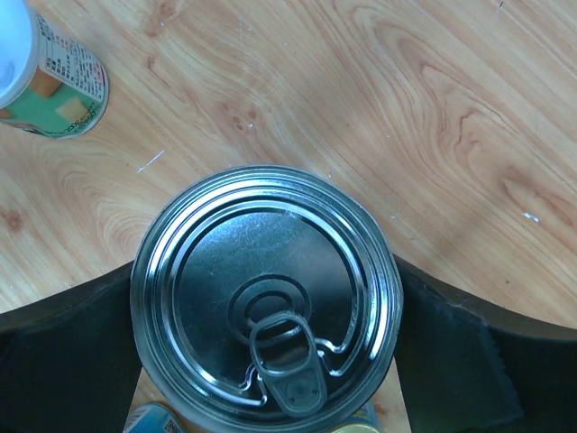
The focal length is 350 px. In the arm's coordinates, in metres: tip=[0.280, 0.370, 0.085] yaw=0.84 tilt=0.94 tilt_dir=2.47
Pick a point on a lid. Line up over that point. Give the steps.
Lid: pixel (267, 297)
Spot straight below the gripper: (270, 260)
Gap right in the image ~ 0.004 m
Gap up in the image ~ -0.009 m
Image right, in the arm's axes = (cos(yaw), sin(yaw)) = (cos(0.84), sin(0.84)) = (0.667, 0.745)
Image up, in the arm's axes = (-sin(yaw), cos(yaw)) = (-0.745, 0.667)
Move = gap right * image right + gap up * image up = 0.004 * (0.667, 0.745) + (-0.009) * (-0.745, 0.667) = (0.009, -0.003) m
New position = tip + move = (0.280, 0.370) + (0.009, -0.003) = (0.289, 0.367) m
Distance to move = sqrt(0.009**2 + (-0.003)**2) = 0.009 m
Already lined up (within 0.02 m)? 0.009 < 0.02, so yes
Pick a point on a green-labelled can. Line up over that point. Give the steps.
Green-labelled can: pixel (52, 80)
Spot straight below the gripper: (270, 260)
Gap right in the image ~ -0.117 m
Gap up in the image ~ 0.092 m
Image right, in the arm's axes = (cos(yaw), sin(yaw)) = (cos(0.84), sin(0.84)) = (0.667, 0.745)
Image up, in the arm's axes = (-sin(yaw), cos(yaw)) = (-0.745, 0.667)
Move = gap right * image right + gap up * image up = -0.117 * (0.667, 0.745) + 0.092 * (-0.745, 0.667) = (-0.147, -0.026) m
New position = tip + move = (0.280, 0.370) + (-0.147, -0.026) = (0.133, 0.344) m
Distance to move = sqrt((-0.147)**2 + (-0.026)**2) = 0.149 m
Already lined up (within 0.02 m)? 0.149 >= 0.02, so no
